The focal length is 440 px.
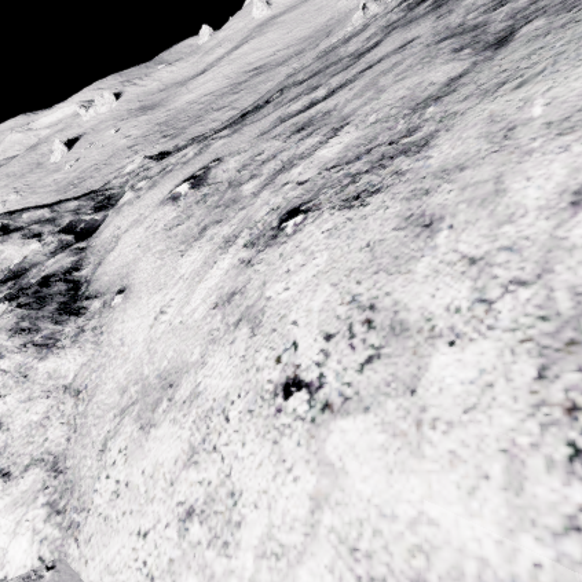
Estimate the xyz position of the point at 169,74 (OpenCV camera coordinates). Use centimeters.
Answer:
(-2078, -3667, 7330)

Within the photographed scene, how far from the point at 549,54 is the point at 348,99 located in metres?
1.91

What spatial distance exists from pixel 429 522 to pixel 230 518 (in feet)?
3.06

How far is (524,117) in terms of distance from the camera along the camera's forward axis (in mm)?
2254

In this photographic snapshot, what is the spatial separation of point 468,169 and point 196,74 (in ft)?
227

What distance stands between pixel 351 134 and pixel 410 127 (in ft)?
1.87

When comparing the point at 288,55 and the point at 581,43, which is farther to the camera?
the point at 288,55

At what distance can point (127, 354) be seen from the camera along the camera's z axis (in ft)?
11.0

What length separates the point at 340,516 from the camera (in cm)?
168

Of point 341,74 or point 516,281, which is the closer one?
point 516,281

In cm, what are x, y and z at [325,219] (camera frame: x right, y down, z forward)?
(20, -44, 271)

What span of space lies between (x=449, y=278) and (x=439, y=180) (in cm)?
64

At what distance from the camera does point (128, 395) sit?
3.04 metres

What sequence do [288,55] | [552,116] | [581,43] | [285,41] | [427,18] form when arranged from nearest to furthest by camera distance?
[552,116]
[581,43]
[427,18]
[288,55]
[285,41]

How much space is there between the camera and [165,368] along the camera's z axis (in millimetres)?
2928

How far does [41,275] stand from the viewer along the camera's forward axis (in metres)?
5.61

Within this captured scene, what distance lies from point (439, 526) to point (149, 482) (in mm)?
1632

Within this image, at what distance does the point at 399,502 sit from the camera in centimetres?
157

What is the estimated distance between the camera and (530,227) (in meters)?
1.86

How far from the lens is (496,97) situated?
2513 millimetres

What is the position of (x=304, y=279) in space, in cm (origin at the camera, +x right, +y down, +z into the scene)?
(7, -6, 247)

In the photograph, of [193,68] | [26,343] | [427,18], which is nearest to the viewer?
[26,343]

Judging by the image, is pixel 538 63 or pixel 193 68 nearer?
pixel 538 63
